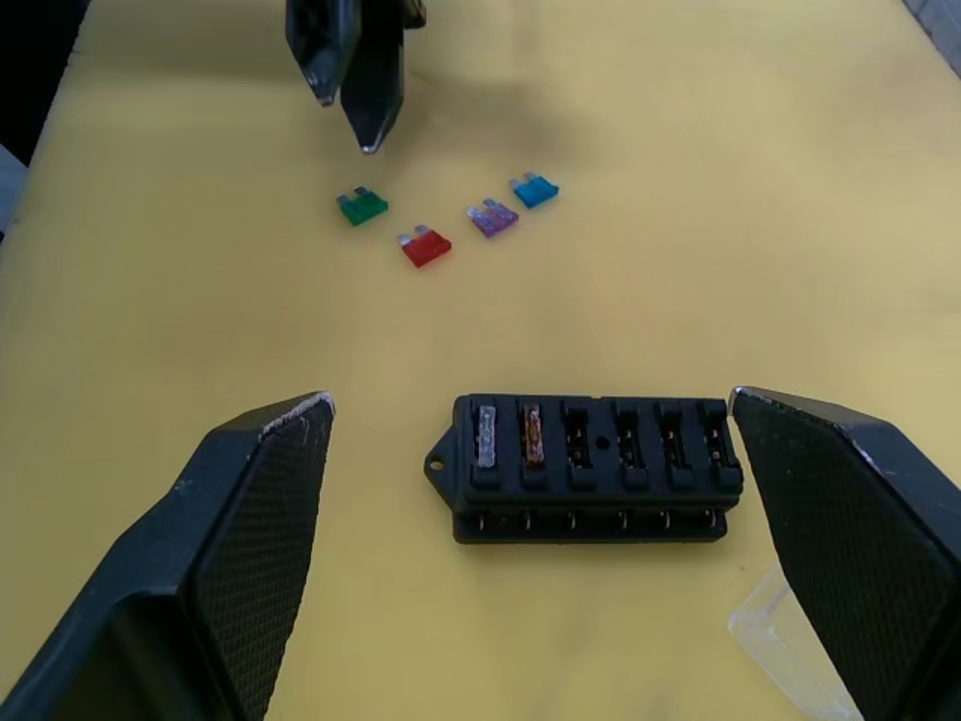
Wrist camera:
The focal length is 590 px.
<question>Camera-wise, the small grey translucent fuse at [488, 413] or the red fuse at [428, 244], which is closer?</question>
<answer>the small grey translucent fuse</answer>
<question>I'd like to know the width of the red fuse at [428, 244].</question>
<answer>0.7 inches</answer>
